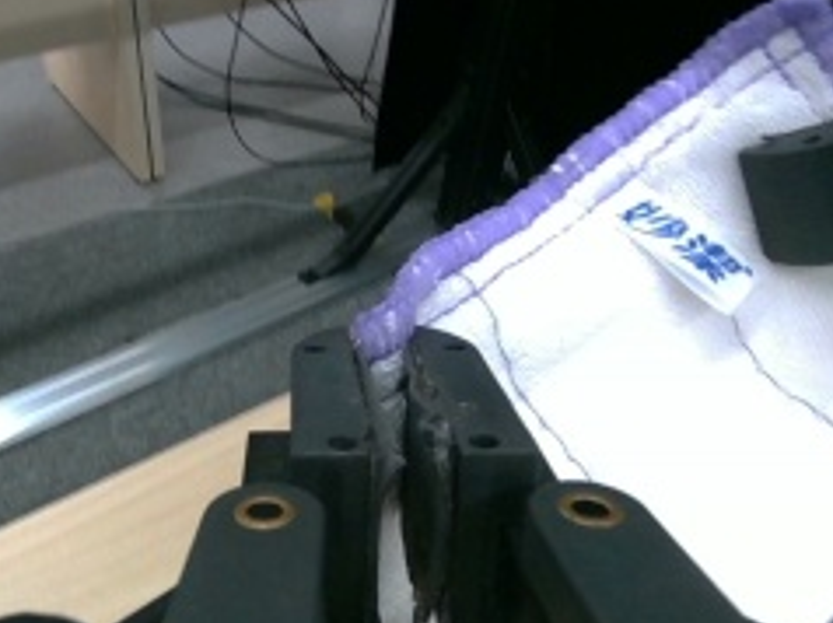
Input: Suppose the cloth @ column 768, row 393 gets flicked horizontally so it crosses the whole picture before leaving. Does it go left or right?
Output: left
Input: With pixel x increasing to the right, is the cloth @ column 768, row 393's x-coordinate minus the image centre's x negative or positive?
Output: positive
